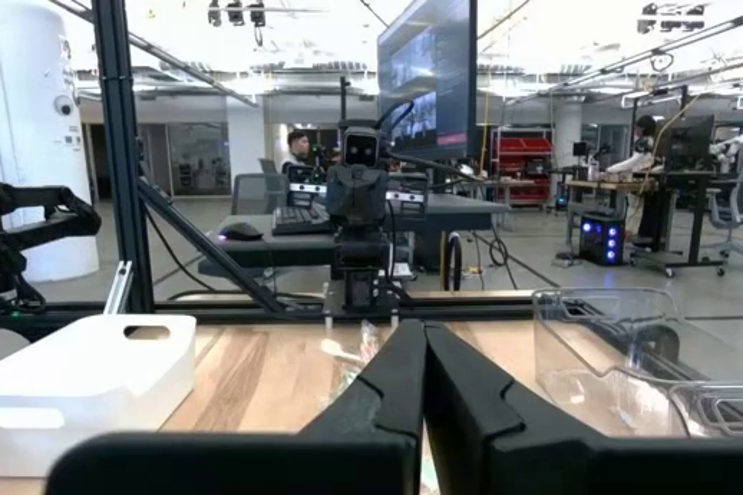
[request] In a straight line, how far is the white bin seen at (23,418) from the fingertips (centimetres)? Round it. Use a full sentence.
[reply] From the fingertips, the distance to the white bin comes to 42 cm.
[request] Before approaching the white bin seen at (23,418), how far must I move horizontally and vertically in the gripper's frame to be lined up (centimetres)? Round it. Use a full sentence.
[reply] To line the gripper up with the white bin seen at (23,418) in its own frame, it should move 30 cm left and 20 cm down.
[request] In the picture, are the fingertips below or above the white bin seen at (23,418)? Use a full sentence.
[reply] The fingertips appear above the white bin seen at (23,418) in the picture.
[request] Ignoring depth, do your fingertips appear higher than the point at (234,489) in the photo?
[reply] Yes.
